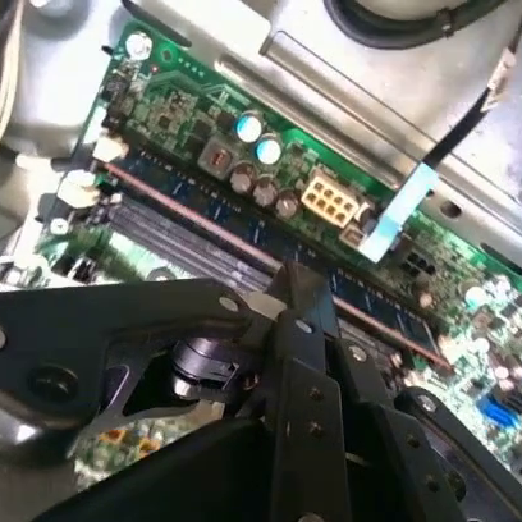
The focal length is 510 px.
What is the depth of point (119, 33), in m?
0.17
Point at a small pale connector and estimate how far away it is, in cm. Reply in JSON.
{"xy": [332, 201], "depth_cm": 17.5}
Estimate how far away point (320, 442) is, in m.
0.08
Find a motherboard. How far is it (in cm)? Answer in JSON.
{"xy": [198, 182], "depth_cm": 18.7}
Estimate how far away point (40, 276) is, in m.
0.19
